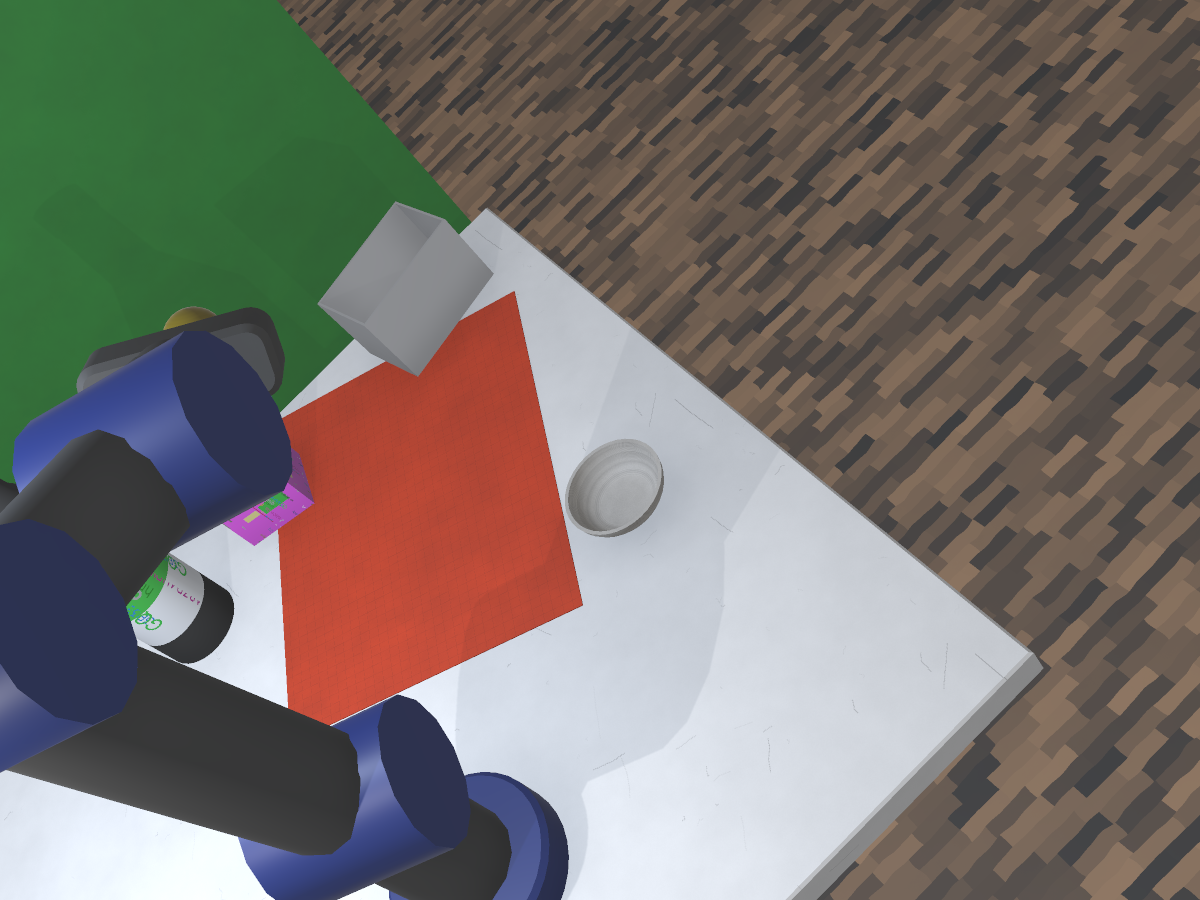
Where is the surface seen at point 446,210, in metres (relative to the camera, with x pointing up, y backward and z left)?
(0.298, -1.798, 0.191)

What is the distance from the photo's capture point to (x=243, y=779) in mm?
765

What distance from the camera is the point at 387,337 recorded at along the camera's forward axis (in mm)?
1289

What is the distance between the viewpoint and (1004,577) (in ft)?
5.345

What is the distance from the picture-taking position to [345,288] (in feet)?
4.365

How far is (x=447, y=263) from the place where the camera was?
1308mm

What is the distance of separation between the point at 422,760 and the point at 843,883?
0.795 meters

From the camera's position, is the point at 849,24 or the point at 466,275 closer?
the point at 466,275

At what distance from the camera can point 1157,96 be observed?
1868 millimetres

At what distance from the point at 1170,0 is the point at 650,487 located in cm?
126.2

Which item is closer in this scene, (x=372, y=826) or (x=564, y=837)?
(x=372, y=826)

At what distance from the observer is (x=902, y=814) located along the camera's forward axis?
60.89 inches

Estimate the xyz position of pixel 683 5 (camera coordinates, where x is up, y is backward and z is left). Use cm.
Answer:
(75.3, -244.6, -14.1)

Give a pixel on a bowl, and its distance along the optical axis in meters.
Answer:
(615, 488), 1.140 meters

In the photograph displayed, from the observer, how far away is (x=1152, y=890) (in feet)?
4.558

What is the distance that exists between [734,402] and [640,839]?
103.8cm

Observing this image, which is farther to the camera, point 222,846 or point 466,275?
point 466,275

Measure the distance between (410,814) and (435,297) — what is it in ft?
1.918
